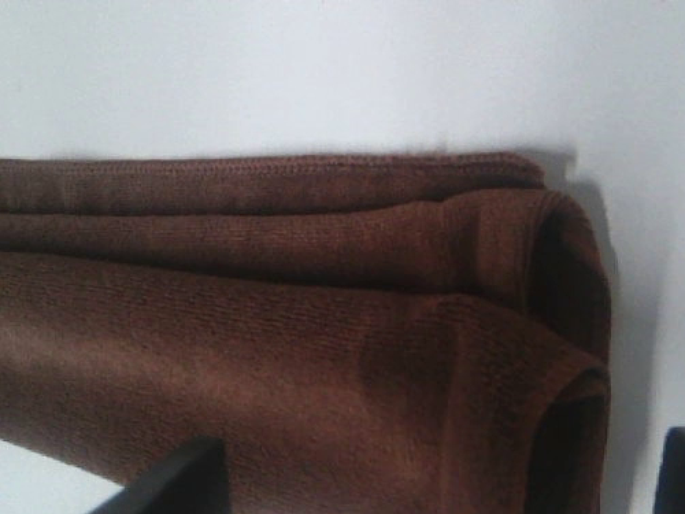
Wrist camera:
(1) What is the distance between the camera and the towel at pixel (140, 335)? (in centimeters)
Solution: 16.9 centimeters.
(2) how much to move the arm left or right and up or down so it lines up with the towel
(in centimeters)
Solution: Left 7.2 centimeters; up 0.5 centimeters.
